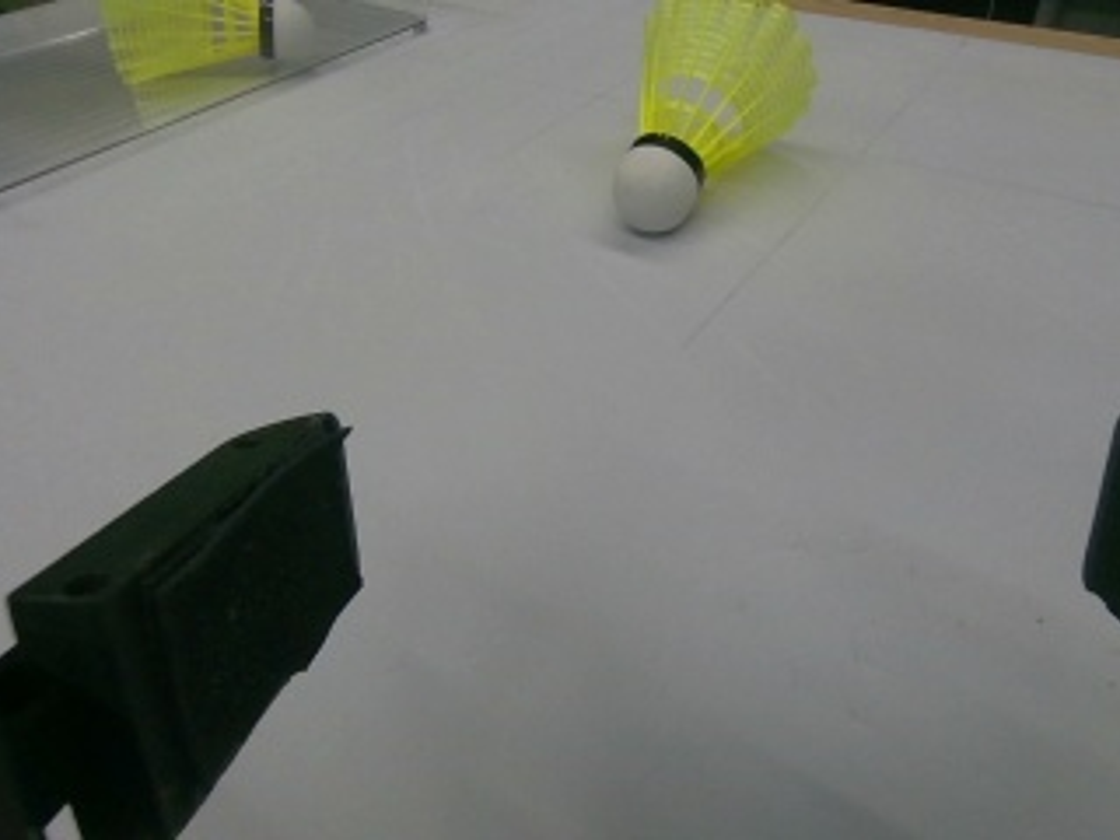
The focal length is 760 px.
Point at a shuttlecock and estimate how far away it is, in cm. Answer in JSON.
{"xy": [726, 50], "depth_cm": 24.2}
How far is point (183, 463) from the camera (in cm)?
17.8
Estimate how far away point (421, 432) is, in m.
0.185
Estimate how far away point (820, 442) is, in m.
0.180
